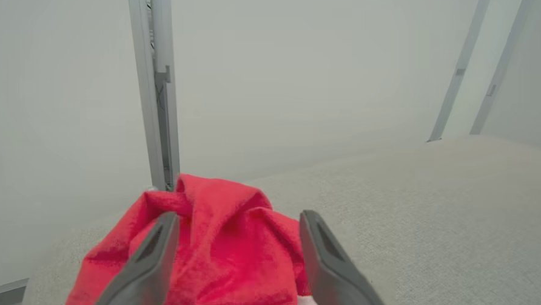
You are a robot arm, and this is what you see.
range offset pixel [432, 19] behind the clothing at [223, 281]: 32.8 inches.
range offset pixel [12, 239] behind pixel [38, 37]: 3.7 inches.
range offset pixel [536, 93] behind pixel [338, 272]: 33.5 inches.
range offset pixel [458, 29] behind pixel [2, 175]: 22.5 inches.
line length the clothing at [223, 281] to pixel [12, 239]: 26.1 inches.
